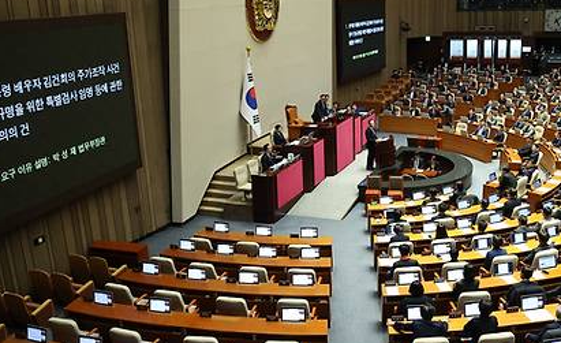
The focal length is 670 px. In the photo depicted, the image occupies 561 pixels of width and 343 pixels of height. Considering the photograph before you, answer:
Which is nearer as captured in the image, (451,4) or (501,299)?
(501,299)

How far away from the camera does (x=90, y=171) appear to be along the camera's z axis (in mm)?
11610

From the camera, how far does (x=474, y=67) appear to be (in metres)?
32.6

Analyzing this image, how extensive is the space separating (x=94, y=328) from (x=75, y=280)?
260cm

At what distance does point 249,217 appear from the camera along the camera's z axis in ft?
47.9

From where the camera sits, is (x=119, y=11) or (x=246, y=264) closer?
(x=246, y=264)

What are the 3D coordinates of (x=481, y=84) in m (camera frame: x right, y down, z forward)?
(8.22, -3.57, 27.52)

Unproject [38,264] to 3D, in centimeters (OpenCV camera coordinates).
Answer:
(-385, 149, 1084)

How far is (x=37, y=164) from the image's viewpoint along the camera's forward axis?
1043cm

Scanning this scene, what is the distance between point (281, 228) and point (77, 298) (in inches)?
210

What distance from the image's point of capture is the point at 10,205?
32.6ft

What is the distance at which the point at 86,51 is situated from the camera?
37.4 ft

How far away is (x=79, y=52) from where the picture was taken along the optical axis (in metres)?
11.2

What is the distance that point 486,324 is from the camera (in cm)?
755

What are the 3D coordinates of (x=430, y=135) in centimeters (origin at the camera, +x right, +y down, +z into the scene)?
(491, -116, 2197)

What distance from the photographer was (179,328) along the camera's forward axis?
8290mm

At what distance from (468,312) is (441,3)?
28.2 meters

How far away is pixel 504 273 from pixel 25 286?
23.9 ft

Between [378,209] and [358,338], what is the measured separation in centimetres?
516

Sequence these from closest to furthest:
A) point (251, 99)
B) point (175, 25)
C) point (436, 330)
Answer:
point (436, 330), point (175, 25), point (251, 99)

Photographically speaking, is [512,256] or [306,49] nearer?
[512,256]

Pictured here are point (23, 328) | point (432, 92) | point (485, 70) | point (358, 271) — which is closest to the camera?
point (23, 328)

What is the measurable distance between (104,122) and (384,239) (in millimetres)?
5317
